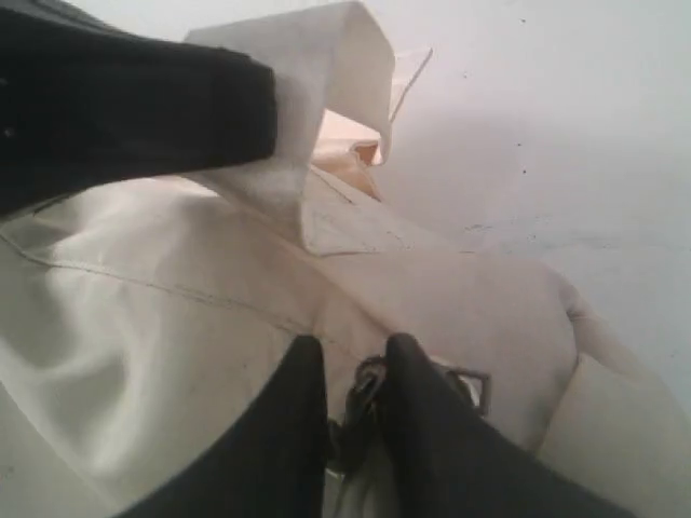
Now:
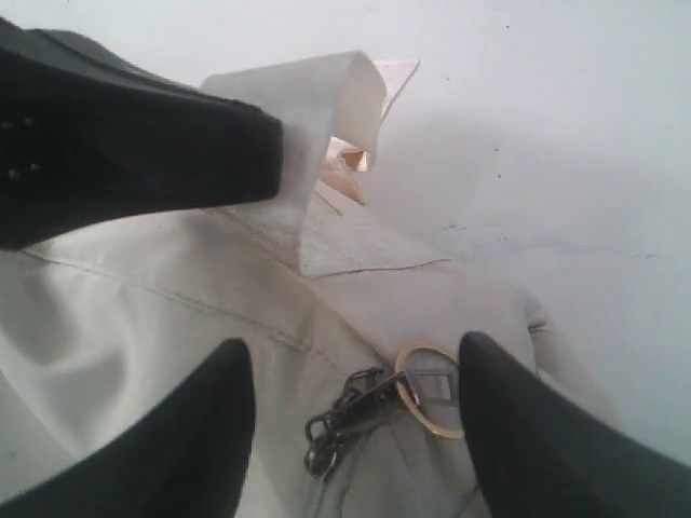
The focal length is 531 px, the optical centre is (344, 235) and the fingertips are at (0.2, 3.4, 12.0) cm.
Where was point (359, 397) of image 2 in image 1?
[377, 383]
